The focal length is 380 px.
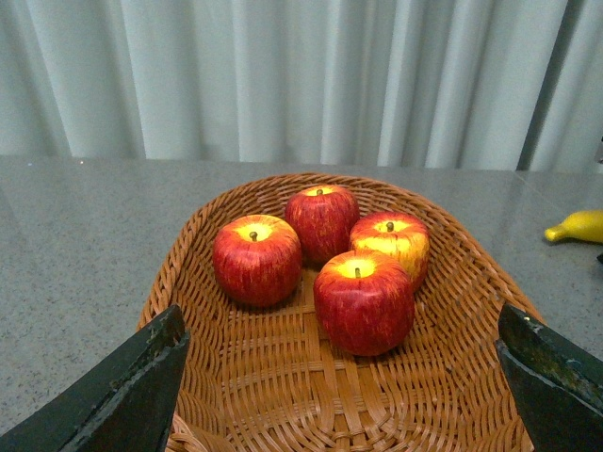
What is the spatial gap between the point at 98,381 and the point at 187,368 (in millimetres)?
167

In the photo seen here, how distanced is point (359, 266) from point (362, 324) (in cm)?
4.0

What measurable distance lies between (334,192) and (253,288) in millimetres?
116

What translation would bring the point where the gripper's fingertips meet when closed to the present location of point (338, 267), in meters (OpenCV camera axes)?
(0.017, 0.004, 0.161)

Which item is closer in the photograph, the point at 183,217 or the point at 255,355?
the point at 255,355

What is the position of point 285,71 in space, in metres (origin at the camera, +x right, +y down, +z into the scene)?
(-0.025, -0.259, 0.605)

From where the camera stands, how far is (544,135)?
0.61 meters

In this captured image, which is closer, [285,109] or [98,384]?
[98,384]

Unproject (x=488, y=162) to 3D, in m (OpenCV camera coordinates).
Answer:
(0.324, -0.120, 0.647)

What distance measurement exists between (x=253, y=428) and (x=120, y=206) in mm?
375

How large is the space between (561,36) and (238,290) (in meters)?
0.60

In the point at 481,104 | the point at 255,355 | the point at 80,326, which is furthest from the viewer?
the point at 481,104

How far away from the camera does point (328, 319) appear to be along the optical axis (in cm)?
25.4

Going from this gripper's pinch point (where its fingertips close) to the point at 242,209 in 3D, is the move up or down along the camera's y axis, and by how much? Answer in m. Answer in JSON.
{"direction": "up", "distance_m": 0.044}

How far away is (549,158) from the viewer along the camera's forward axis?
635 millimetres

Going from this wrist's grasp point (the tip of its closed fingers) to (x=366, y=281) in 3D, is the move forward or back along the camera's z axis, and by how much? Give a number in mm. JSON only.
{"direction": "forward", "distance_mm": 145}

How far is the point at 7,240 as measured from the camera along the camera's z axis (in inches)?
16.44

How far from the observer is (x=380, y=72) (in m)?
0.60

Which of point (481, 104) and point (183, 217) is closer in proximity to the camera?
point (183, 217)

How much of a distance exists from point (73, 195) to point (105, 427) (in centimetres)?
54.7

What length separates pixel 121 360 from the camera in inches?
2.93

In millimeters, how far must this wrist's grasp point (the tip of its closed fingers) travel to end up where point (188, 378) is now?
152

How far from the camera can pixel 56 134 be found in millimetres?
671

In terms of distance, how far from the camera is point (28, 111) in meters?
0.64

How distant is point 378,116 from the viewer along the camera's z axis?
2.077 ft

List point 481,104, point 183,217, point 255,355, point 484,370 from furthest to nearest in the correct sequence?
point 481,104, point 183,217, point 255,355, point 484,370

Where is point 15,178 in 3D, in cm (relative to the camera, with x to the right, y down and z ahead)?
(-44.2, -8.2, 57.5)
